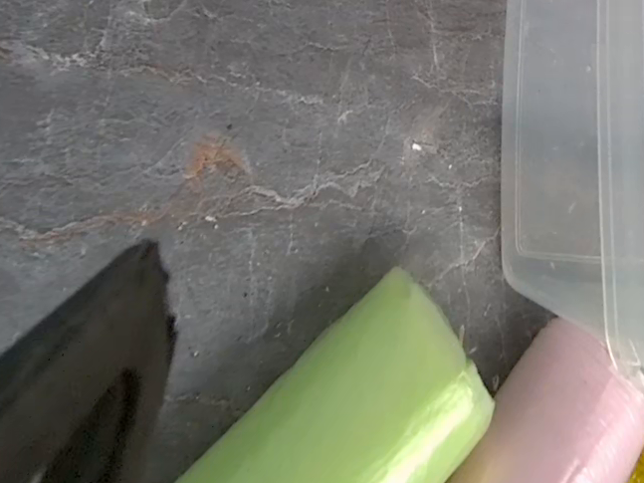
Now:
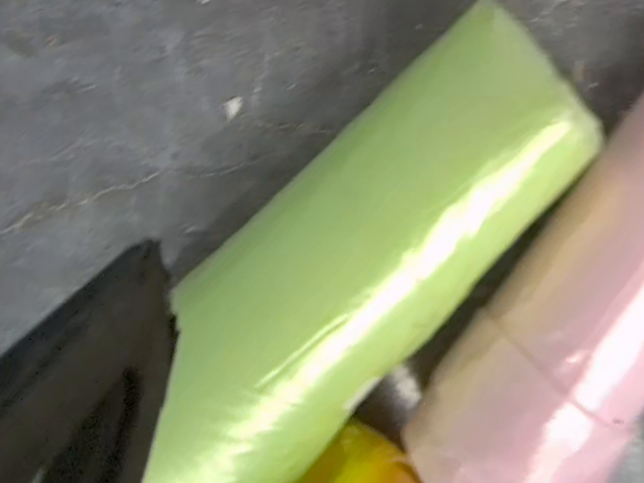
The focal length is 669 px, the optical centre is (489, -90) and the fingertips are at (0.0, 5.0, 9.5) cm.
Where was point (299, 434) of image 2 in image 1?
out of view
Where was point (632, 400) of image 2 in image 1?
out of view
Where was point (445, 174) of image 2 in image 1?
[357, 454]
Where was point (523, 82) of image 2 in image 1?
[432, 353]
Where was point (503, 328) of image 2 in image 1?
out of view
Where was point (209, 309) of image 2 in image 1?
out of view
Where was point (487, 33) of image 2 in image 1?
[404, 301]
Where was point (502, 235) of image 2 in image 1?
out of view
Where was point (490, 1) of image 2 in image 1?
[399, 266]
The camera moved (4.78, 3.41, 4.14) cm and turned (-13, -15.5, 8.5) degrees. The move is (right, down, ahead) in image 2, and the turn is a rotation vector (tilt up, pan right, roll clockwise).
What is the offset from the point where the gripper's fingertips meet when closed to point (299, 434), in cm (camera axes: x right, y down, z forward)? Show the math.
Same point in image 1: out of view, so can't triangulate
Depth ≈ 16.8 cm
Right of the camera ≈ -4.8 cm
Down from the camera ≈ 12.4 cm
From the fingertips = (right, down, depth) - fingertips = (-4.8, 12.4, 16.8) - (0.0, 5.0, 9.5) = (-4.8, 7.4, 7.3) cm
Is that point where the fingertips would close? no
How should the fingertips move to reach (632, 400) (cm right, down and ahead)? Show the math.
Same point in image 1: out of view, so can't triangulate
Depth ≈ 17.4 cm
Right of the camera ≈ 3.7 cm
Down from the camera ≈ 12.0 cm
From the fingertips = (right, down, depth) - fingertips = (3.7, 12.0, 17.4) - (0.0, 5.0, 9.5) = (3.7, 7.0, 7.9) cm
Is that point where the fingertips would close? no
